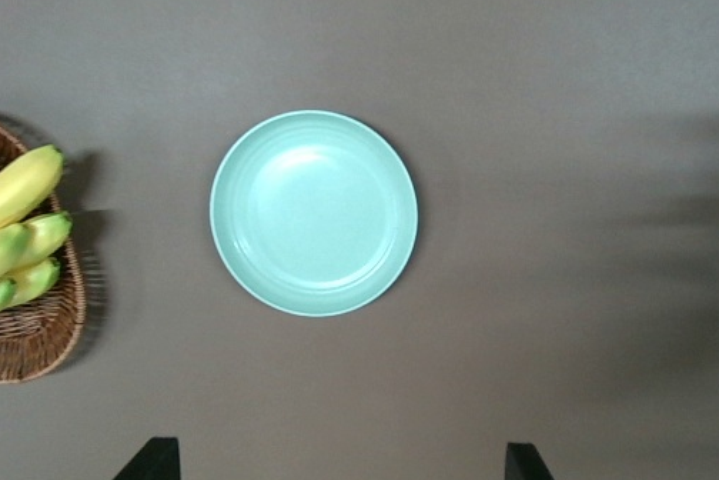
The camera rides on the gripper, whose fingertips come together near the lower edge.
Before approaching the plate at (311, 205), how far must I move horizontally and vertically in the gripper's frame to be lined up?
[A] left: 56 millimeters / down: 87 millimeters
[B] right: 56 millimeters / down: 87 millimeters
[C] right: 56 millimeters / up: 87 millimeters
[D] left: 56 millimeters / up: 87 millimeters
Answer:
[D]
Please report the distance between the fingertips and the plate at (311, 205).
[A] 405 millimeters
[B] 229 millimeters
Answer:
[A]
